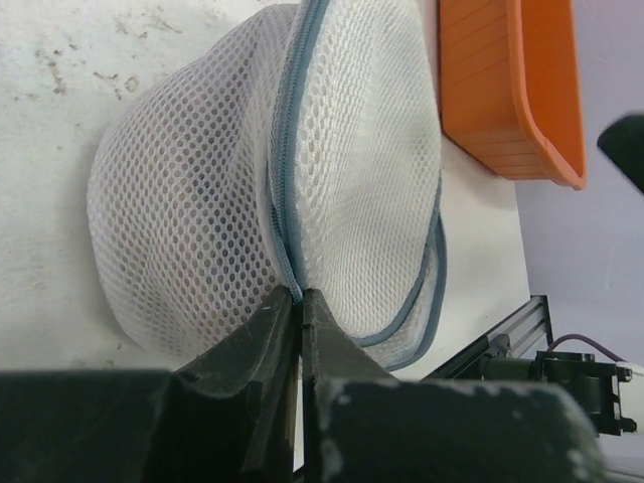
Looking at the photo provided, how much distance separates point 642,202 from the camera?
0.659 m

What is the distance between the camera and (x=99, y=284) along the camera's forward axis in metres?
0.215

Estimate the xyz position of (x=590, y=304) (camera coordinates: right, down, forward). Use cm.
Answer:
(44.3, 10.4, 72.0)

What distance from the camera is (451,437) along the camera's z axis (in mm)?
31

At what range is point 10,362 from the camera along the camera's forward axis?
184 millimetres

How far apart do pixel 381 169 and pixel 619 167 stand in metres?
0.084

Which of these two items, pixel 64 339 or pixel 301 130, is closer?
pixel 301 130

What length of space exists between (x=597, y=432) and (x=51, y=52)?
0.524m

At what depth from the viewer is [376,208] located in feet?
0.605

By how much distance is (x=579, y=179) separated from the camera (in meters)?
0.569

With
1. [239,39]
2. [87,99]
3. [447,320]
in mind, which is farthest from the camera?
[447,320]

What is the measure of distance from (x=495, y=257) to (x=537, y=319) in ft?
0.649

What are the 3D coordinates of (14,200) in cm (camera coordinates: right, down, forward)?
(-13.8, -1.8, 19.1)

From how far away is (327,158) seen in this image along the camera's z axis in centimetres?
13.5

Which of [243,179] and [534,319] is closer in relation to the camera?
[243,179]

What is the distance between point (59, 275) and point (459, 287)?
0.433 meters

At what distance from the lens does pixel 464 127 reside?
0.497 metres

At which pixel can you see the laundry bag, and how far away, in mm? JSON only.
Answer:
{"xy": [182, 200], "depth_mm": 154}
